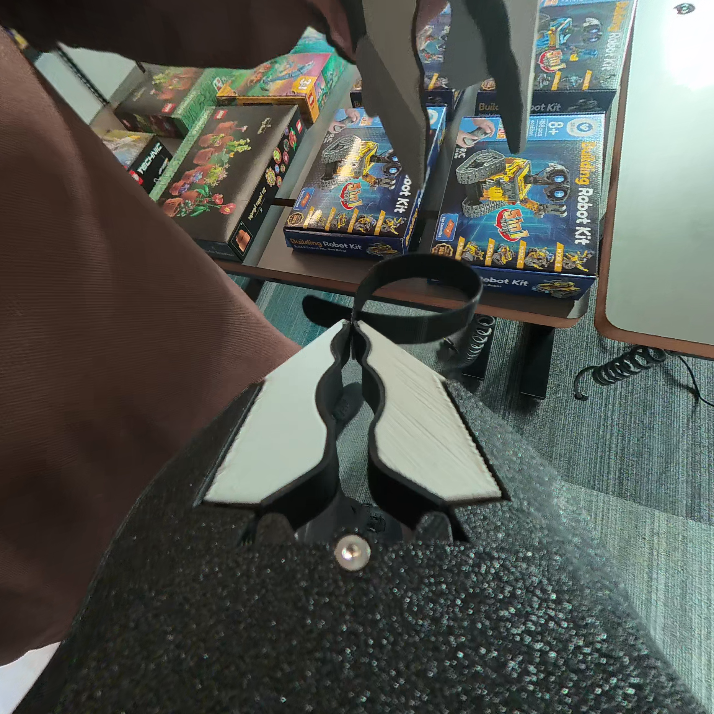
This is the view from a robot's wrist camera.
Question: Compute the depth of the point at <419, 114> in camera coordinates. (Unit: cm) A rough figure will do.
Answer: 14 centimeters

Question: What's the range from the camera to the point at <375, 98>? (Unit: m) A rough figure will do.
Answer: 0.14 meters

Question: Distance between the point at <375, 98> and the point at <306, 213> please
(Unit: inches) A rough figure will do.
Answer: 17 inches

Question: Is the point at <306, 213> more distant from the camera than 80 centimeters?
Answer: No

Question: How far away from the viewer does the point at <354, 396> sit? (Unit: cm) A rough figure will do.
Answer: 111 centimeters

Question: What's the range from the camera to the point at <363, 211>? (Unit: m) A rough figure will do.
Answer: 0.52 meters

